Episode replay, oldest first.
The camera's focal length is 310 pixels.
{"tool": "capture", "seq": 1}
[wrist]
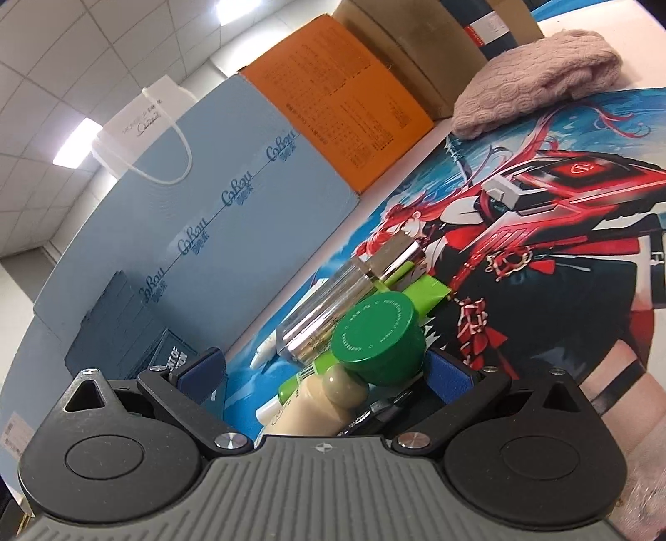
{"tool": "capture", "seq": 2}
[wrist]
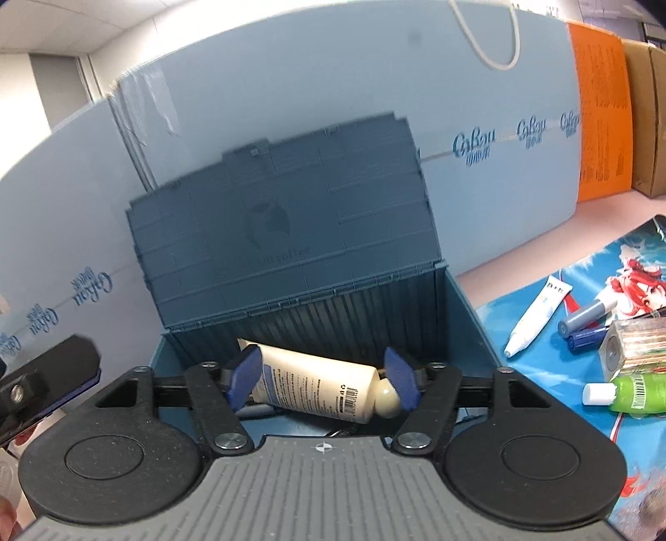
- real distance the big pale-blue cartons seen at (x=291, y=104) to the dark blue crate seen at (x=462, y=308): 17 centimeters.
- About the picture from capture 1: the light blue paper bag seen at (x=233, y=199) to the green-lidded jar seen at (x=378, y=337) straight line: 32 centimeters.
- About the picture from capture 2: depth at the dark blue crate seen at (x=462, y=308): 16 centimeters.
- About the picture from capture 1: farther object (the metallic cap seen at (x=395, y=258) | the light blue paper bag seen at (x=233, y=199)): The light blue paper bag.
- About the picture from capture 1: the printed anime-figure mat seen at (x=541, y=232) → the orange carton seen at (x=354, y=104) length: 40 centimeters.
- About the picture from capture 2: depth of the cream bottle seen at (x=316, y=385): 19 centimeters.
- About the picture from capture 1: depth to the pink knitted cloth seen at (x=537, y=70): 20 centimeters.
